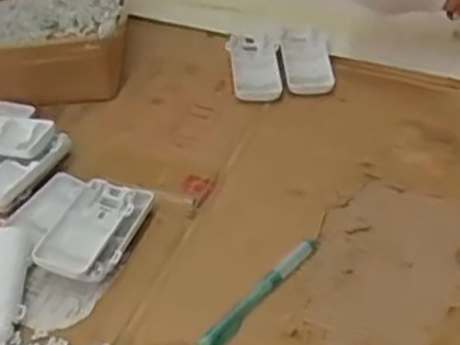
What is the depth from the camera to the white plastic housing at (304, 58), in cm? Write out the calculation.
Edge pixels: (308, 28), (308, 96)
Actual size parallel to the image plane ≈ 6.8 cm
Size in pixels = 96 - 28 = 68 px
Focal length ≈ 740 px
Distance from the camera = focal length · actual size / size in pixels = 740 · 6.8 / 68 = 74.0 cm
